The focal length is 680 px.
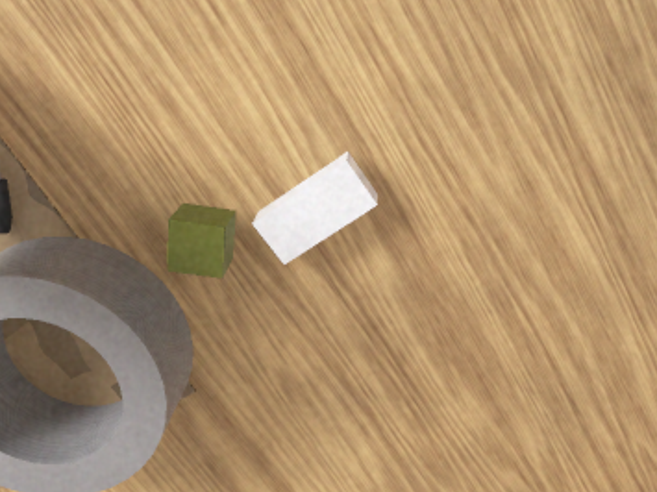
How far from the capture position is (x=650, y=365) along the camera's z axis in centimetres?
33.9

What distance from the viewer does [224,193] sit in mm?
323

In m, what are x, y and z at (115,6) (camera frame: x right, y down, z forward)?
(-0.088, -0.099, 0.298)

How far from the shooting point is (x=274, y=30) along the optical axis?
11.66 inches

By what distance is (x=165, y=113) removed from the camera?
312 mm

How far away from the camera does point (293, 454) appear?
373 millimetres

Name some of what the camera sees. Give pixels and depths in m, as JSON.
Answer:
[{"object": "block", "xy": [315, 208], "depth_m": 0.304}, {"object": "cube", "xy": [200, 241], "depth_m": 0.305}]

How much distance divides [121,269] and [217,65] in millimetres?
102

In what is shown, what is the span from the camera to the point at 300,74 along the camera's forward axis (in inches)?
11.88

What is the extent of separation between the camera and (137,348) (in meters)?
0.298

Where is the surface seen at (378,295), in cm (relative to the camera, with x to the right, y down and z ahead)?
(2.5, 2.4, 33.6)

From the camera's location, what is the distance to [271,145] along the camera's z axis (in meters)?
0.313
